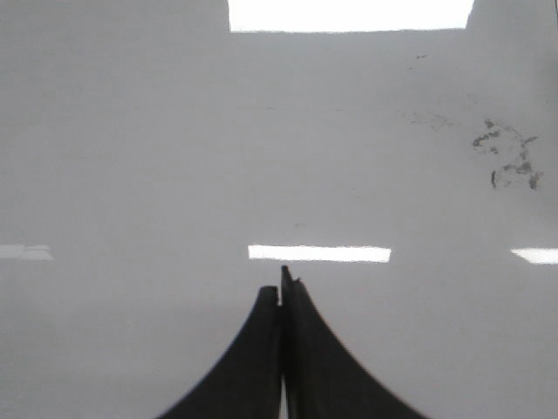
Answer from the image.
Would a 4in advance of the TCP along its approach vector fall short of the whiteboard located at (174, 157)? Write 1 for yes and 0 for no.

1

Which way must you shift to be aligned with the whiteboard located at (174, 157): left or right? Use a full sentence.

Compared with the jaws, the whiteboard located at (174, 157) is off to the left.

